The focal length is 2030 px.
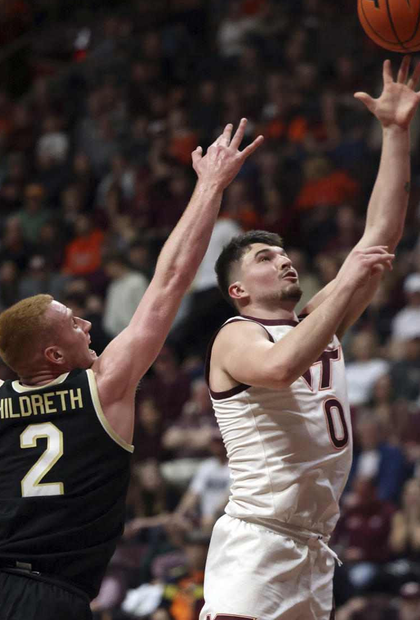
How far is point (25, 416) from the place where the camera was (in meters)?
7.24

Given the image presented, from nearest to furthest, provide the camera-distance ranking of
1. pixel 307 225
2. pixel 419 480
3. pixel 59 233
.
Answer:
pixel 419 480
pixel 307 225
pixel 59 233

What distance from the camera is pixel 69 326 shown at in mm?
7538

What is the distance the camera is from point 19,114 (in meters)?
32.7

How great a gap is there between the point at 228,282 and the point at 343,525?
9.55m

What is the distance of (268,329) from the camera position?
8.48 meters

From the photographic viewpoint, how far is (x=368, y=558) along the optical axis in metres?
17.9

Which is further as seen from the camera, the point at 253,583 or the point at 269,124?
the point at 269,124

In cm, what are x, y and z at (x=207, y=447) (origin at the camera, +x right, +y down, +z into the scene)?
(-3, 146, 2145)

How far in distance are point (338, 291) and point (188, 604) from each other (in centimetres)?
1091

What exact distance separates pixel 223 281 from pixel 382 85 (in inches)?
658

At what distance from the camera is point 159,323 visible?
733 centimetres

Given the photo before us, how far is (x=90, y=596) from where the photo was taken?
7107 millimetres

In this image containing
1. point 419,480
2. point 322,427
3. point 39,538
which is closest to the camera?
point 39,538

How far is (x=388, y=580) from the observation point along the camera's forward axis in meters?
17.3

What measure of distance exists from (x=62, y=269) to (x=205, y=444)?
22.3ft

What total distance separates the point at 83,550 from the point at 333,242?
1629cm

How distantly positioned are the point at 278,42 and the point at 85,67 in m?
6.10

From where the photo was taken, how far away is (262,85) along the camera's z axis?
2745cm

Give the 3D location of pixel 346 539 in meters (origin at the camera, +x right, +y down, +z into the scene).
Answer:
(1.22, 2.07, 18.22)

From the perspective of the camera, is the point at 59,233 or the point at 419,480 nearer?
the point at 419,480

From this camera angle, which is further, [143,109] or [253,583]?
[143,109]

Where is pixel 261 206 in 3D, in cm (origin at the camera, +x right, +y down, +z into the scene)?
(64, -127, 2488)
